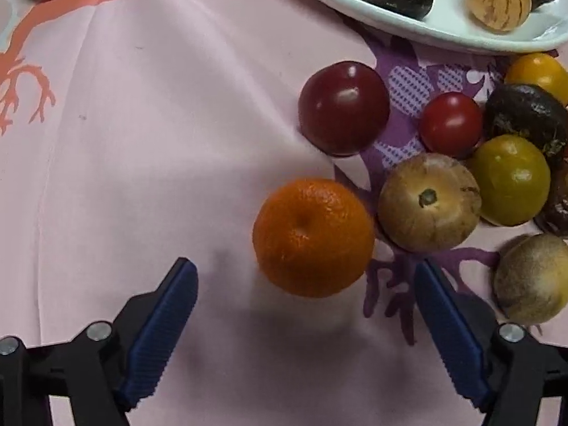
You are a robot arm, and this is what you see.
Input: camera frame: the location of the pink patterned cloth seen at (293,423) relative to the mandarin seen at (312,235), as left/right, up/down, forward/back distances?
[a] left: 7 millimetres / down: 84 millimetres / forward: 1 millimetre
[b] left: 7 millimetres / up: 84 millimetres / forward: 1 millimetre
Output: [a] left: 7 millimetres / down: 84 millimetres / forward: 1 millimetre
Input: At a 80 millimetres opening, is the mandarin seen at (312,235) too wide for the gripper fingers?
[a] No
[b] Yes
Output: [a] No
